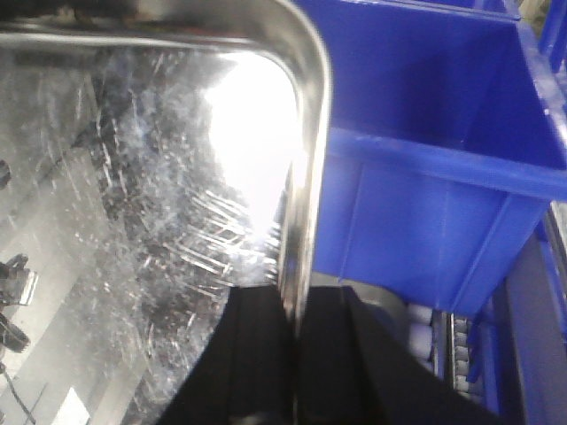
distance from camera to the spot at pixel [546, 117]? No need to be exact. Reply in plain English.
Maybe 0.39 m.
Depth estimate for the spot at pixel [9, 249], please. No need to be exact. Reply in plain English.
It's about 0.17 m away.
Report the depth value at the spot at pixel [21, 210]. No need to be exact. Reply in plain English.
Its depth is about 0.17 m.
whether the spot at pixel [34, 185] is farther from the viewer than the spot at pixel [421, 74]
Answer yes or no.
no
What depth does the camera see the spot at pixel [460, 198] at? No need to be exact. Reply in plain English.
About 0.33 m.
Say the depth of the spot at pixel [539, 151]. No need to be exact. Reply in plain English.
Close to 0.38 m.
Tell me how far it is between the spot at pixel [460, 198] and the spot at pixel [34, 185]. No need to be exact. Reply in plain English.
About 0.28 m.
